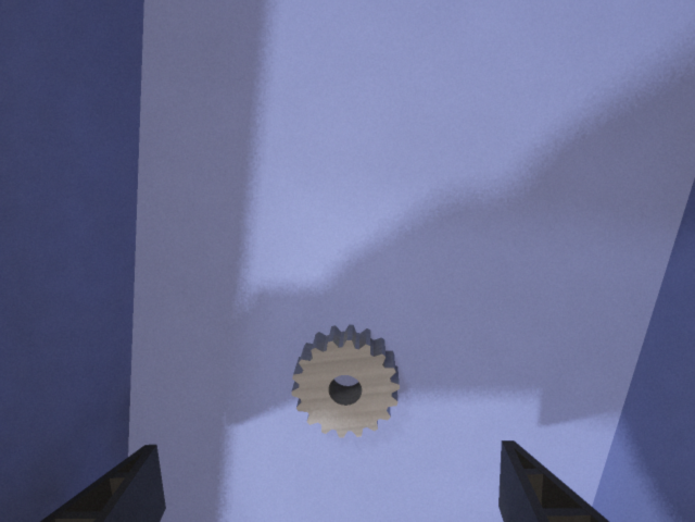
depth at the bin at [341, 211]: 5 in
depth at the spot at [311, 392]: 5 in
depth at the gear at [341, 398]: 5 in
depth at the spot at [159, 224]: 5 in
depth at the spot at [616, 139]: 5 in
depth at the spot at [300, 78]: 5 in
